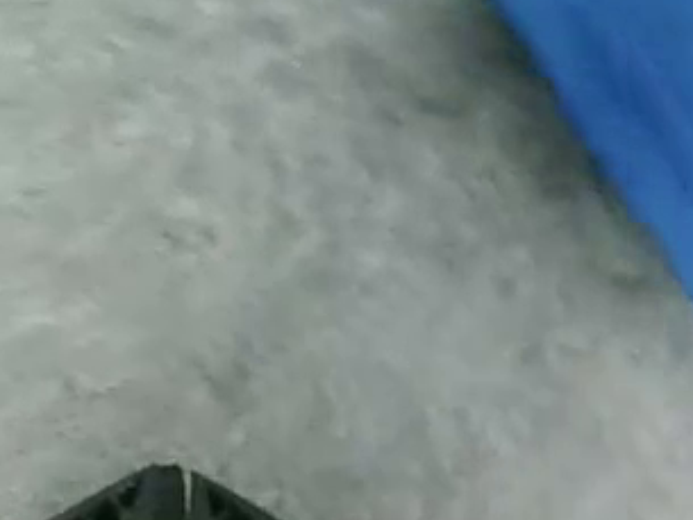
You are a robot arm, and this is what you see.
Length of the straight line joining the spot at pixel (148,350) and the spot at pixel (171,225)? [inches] 1.1 in
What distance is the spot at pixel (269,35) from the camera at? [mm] 219 mm
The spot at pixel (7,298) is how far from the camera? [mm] 215 mm
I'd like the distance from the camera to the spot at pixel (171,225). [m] 0.219 m
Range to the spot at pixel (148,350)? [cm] 22.1 cm
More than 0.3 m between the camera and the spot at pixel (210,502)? no
